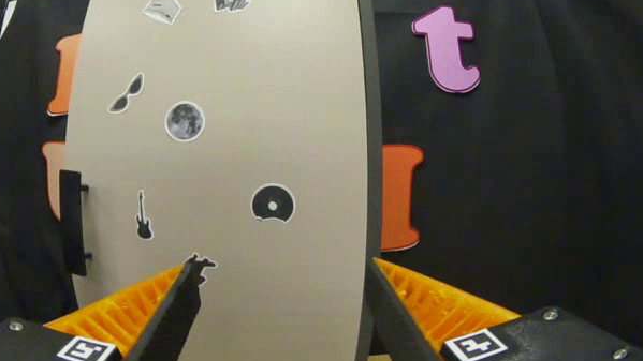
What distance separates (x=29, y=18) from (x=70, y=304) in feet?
3.06

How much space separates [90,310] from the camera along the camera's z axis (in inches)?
3.86

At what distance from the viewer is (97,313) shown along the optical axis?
0.322ft

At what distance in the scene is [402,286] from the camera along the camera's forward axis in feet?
0.46

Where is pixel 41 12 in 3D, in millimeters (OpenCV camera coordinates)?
(-805, -505, 631)

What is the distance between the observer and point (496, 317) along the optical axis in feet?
0.33

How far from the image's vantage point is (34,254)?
65.1 centimetres

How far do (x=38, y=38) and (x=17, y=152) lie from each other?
0.37 meters

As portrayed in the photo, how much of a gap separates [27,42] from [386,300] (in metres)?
1.08

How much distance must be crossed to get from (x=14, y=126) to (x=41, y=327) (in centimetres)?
91.8

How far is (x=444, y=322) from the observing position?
0.355ft

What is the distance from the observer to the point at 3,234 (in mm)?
639

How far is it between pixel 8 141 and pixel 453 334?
102.0 cm

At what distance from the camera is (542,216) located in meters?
0.77

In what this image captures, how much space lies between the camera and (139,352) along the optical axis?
0.08 metres

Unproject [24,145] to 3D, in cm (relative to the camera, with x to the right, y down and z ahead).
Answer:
(-74.6, -5.4, 63.5)

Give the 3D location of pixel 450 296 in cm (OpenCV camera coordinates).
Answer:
(5.0, 5.2, 12.1)

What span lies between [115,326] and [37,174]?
830 mm
